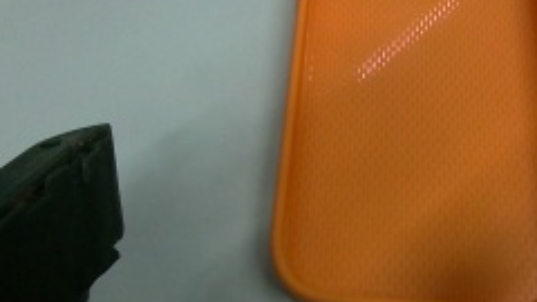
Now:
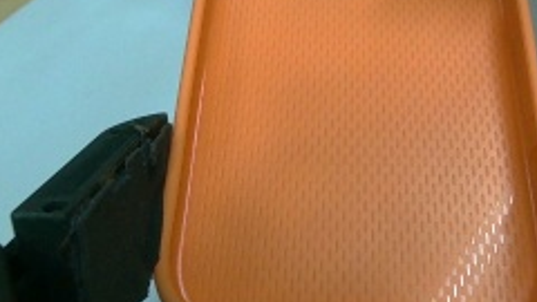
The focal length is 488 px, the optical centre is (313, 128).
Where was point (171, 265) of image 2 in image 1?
moved
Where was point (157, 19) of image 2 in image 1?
out of view
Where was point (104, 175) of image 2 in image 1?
on the gripper
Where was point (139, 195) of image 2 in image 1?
on the gripper
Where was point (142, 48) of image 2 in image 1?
out of view
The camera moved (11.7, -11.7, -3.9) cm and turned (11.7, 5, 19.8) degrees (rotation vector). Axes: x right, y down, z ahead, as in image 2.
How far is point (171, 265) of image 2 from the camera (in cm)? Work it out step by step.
In image 1: it moved, so can't triangulate
Depth by eye ≈ 8.9 cm
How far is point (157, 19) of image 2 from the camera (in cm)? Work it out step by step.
In image 1: out of view, so can't triangulate
Depth by eye ≈ 33.5 cm
